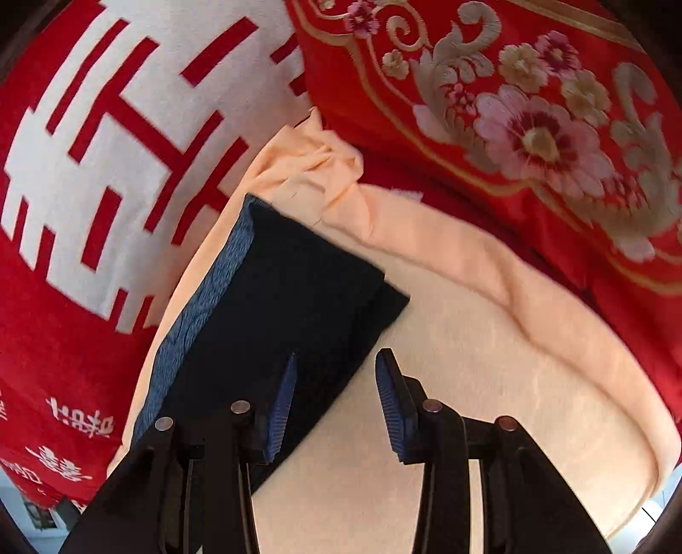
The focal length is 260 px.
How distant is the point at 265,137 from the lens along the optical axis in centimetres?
21.4

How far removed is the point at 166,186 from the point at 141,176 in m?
0.026

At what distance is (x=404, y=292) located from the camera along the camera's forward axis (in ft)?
0.502

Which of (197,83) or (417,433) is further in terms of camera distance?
(197,83)

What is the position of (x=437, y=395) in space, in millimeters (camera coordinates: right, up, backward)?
(56, -59, -128)

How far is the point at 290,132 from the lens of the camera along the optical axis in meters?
0.219

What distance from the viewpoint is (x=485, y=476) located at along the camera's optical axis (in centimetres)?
5.5

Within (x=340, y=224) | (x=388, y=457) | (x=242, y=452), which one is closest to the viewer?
(x=242, y=452)

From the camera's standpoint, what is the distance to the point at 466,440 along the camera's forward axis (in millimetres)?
58

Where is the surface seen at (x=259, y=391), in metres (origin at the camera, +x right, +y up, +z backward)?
(-0.027, -0.037, -0.086)

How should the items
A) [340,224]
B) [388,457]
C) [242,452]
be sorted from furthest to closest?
[340,224] > [388,457] > [242,452]

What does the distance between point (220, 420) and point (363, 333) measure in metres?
0.104

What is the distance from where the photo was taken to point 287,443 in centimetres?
15.7

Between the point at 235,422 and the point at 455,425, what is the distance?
0.066 meters

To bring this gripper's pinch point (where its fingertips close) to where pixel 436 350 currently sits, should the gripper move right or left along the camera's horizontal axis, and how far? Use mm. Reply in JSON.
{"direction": "right", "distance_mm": 55}

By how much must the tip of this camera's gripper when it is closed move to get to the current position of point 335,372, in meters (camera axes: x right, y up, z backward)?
(-0.001, -0.015, -0.028)

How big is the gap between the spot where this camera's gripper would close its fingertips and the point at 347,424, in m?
0.052

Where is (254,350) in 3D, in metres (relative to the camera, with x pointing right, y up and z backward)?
(-0.058, -0.043, -0.175)

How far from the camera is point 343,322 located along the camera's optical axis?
0.531 ft

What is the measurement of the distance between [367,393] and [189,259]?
219 millimetres

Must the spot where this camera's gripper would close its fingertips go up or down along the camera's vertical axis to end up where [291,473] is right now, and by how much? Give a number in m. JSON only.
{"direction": "down", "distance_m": 0.099}

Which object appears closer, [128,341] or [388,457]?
[388,457]

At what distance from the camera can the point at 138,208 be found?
6.71 inches

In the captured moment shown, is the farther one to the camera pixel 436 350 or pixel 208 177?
pixel 208 177

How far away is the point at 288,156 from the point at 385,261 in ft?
0.471

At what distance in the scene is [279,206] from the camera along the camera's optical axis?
0.717 ft
